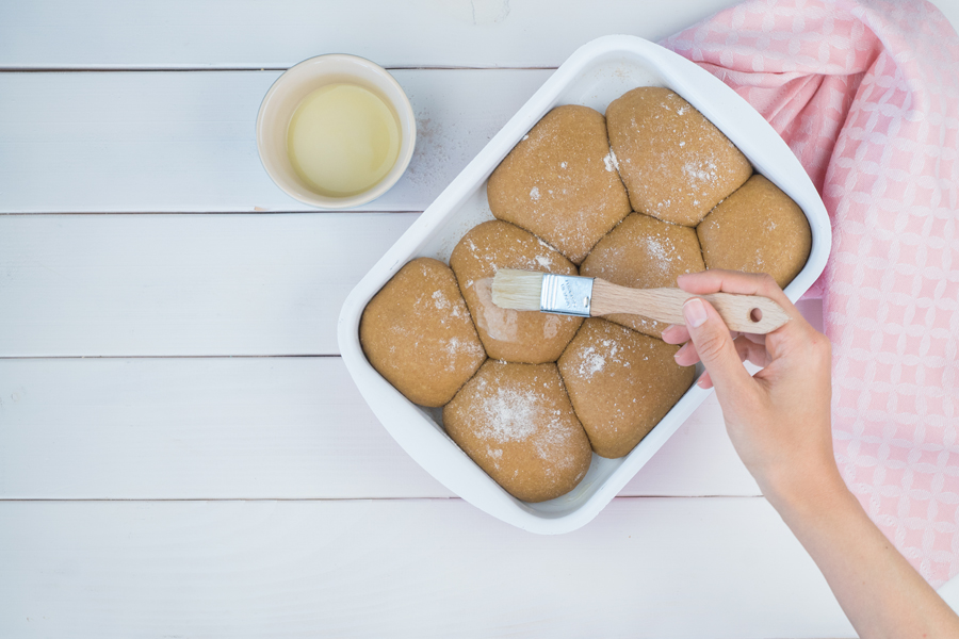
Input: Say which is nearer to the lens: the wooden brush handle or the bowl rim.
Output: the wooden brush handle
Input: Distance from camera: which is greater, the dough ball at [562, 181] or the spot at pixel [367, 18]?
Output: the spot at pixel [367, 18]
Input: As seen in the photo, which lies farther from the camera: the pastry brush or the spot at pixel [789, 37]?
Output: the spot at pixel [789, 37]
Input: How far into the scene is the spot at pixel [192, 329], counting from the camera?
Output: ~0.555 metres
